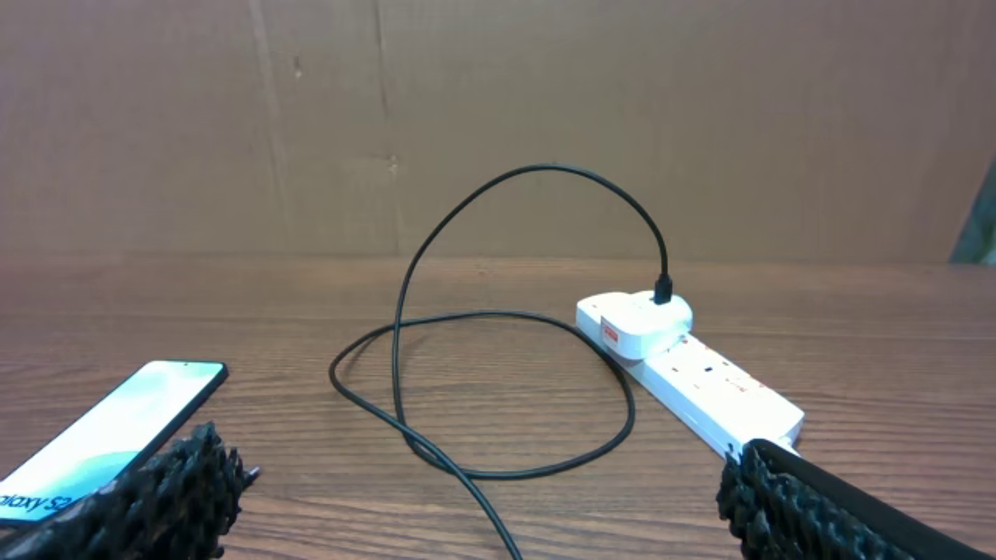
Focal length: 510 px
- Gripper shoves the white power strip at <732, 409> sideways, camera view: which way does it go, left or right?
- Right
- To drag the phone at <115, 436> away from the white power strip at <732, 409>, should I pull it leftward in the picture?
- Yes
